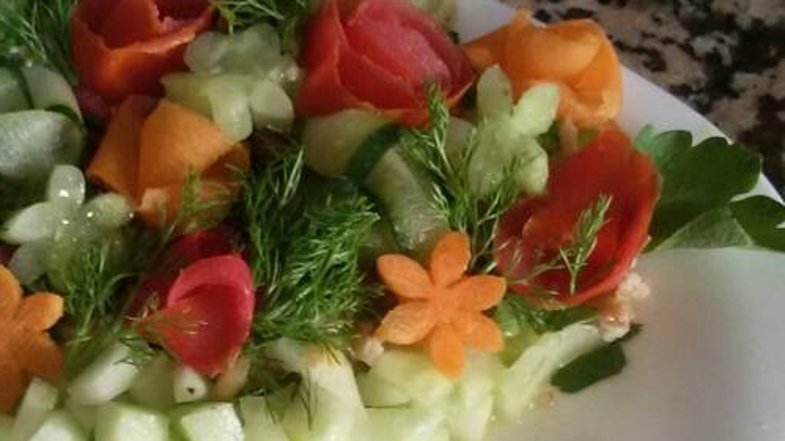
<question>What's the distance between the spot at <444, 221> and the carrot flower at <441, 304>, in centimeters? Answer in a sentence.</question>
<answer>It's about 1.9 cm.</answer>
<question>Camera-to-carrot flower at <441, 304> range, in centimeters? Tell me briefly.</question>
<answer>Looks like 42.9 cm.</answer>
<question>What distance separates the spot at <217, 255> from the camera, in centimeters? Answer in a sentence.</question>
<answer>The depth is 42.6 cm.</answer>
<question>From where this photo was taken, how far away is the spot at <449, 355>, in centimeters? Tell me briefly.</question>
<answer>Estimated at 43.3 cm.</answer>
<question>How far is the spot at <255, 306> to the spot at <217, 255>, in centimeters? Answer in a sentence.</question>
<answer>I get 1.4 cm.</answer>
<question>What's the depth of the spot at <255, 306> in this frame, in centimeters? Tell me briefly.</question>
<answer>Around 42.9 cm.</answer>
